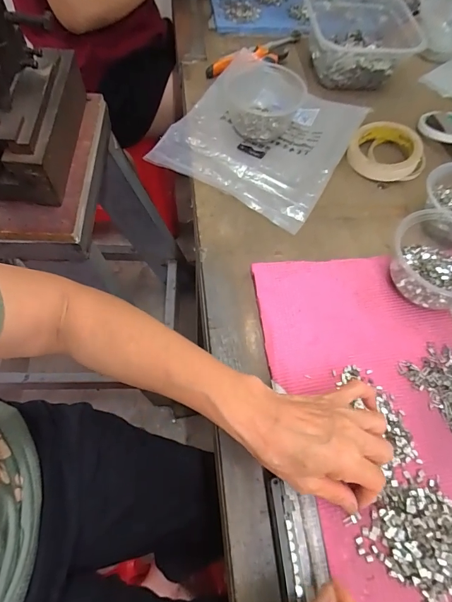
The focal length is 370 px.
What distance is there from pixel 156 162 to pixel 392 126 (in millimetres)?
346

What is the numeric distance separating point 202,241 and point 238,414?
23.8 centimetres

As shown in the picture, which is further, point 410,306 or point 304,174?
point 304,174

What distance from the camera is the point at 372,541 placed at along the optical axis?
0.314 metres

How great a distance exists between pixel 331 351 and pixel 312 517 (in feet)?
0.513

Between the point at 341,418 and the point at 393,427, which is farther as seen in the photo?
the point at 393,427

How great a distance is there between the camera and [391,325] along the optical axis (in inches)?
16.33

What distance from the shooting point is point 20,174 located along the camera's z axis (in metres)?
0.464

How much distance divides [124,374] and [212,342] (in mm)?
104

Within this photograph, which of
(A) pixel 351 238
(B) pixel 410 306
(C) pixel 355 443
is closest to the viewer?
(C) pixel 355 443

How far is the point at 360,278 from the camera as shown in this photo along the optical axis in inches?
17.33

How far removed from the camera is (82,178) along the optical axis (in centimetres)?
54.1

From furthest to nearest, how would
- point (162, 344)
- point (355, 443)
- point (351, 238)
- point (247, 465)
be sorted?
point (351, 238) → point (247, 465) → point (162, 344) → point (355, 443)

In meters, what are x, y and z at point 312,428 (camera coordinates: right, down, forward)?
(0.067, 0.099, 0.289)

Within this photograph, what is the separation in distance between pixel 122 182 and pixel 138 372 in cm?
54.1

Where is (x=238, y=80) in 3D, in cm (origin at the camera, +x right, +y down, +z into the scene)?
(1.9, -33.6, 56.8)

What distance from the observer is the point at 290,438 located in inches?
11.22

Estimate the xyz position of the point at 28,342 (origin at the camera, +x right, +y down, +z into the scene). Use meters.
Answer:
(-0.168, 0.036, 0.316)

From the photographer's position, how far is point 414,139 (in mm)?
537

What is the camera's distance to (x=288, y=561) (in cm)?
29.0

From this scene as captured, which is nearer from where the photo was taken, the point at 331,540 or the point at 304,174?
the point at 331,540

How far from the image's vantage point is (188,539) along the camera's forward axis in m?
0.541

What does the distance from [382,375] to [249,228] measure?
9.23 inches
